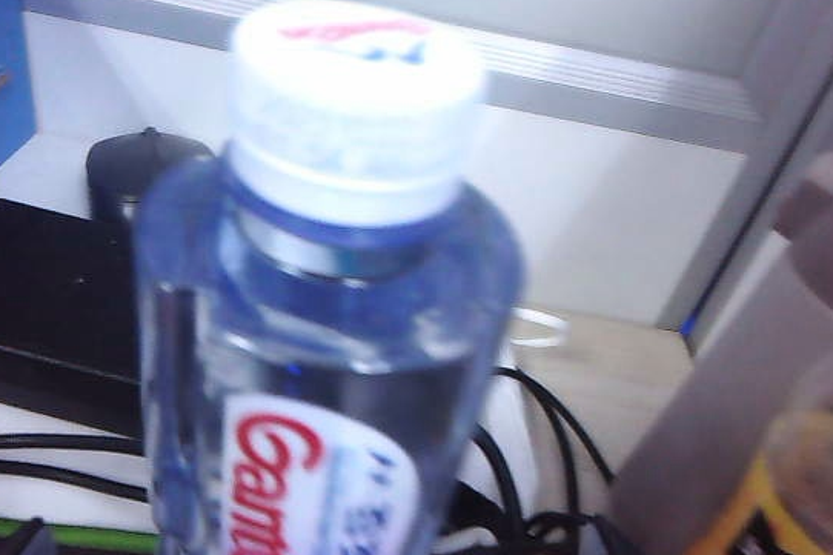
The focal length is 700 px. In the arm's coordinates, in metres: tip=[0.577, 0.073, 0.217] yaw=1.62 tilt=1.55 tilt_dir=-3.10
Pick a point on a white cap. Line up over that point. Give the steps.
White cap: at (325, 97)
Where the gripper would land: (318, 517)
Offset right in the picture ≈ -0.006 m
Offset up in the picture ≈ 0.012 m
Picture right, in the arm's axes = (cos(yaw), sin(yaw)) = (cos(1.62), sin(1.62)) = (-0.049, 0.999)
Picture up, in the arm's axes = (-sin(yaw), cos(yaw)) = (-0.999, -0.049)
Move = offset right × picture right + offset up × picture up = -0.006 × (-0.049, 0.999) + 0.012 × (-0.999, -0.049) = (-0.012, -0.007) m
New position = tip + move = (0.577, 0.073) + (-0.012, -0.007) = (0.565, 0.066) m
Length of the move = √((-0.012)² + (-0.007)²) = 0.014 m
Lined up to begin with (within 0.02 m)? 0.014 < 0.02, so yes
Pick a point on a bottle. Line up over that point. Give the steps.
Bottle: at (329, 282)
Where the gripper would land: (318, 517)
Offset right in the picture ≈ -0.003 m
Offset up in the picture ≈ 0.012 m
Picture right, in the arm's axes = (cos(yaw), sin(yaw)) = (cos(1.62), sin(1.62)) = (-0.049, 0.999)
Picture up, in the arm's axes = (-sin(yaw), cos(yaw)) = (-0.999, -0.049)
Move = offset right × picture right + offset up × picture up = -0.003 × (-0.049, 0.999) + 0.012 × (-0.999, -0.049) = (-0.012, -0.004) m
New position = tip + move = (0.577, 0.073) + (-0.012, -0.004) = (0.565, 0.069) m
Length of the move = √((-0.012)² + (-0.004)²) = 0.013 m
Lined up to begin with (within 0.02 m)? 0.013 < 0.02, so yes
